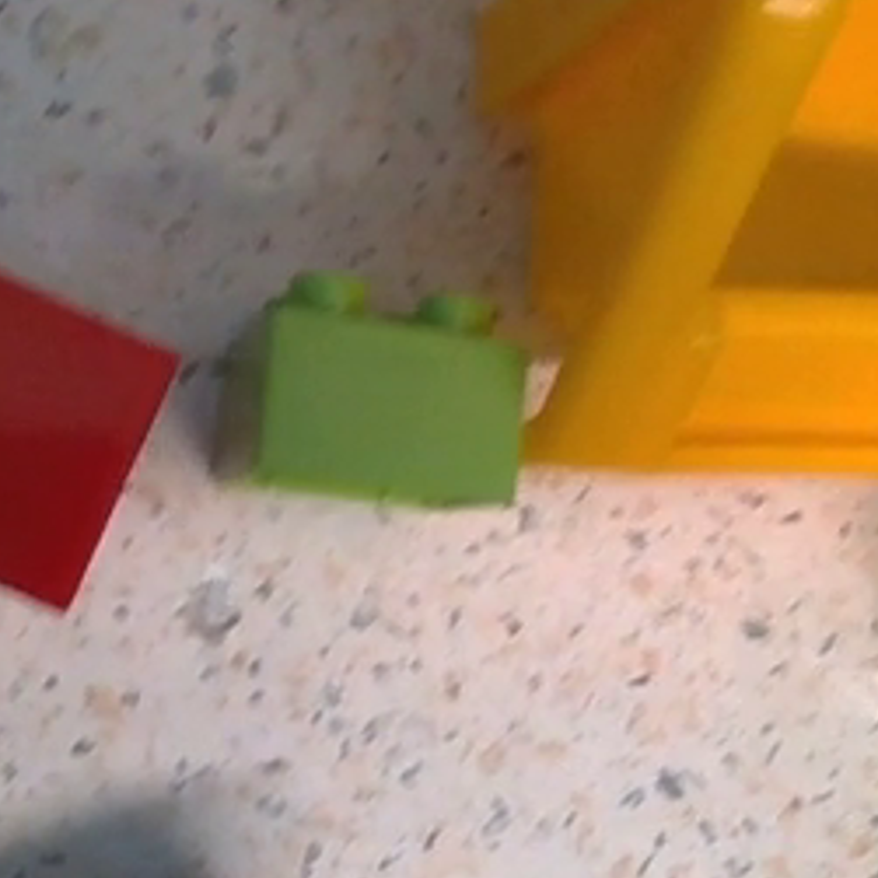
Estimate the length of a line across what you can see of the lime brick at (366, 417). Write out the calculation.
True span ≈ 2.1 cm
Edges: (358, 496), (379, 312)
Apparent span = sqrt((379 - 358)^2 + (496 - 312)^2) = 185 px
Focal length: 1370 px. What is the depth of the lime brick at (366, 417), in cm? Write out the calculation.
Distance = focal length * true span / apparent span = 1370 * 2.1 / 185 = 15.6 cm
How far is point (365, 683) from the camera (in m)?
0.189
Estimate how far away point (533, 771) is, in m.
0.194
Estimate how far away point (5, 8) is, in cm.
17.7
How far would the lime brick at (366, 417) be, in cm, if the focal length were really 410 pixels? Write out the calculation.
Distance = focal length * true span / apparent span = 410 * 2.1 / 185 = 4.7 cm
